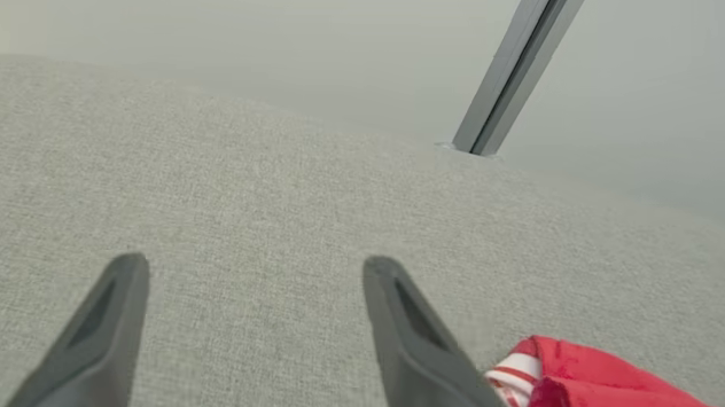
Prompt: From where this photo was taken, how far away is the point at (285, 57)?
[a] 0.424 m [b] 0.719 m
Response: b

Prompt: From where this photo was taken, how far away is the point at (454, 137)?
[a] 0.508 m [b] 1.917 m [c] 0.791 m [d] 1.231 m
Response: c

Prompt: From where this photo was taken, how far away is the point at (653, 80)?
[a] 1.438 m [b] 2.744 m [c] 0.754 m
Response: c

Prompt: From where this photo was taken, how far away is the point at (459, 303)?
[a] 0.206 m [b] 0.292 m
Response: b

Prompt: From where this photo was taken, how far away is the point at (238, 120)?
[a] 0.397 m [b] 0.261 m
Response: a

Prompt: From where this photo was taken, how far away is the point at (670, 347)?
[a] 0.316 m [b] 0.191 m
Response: a

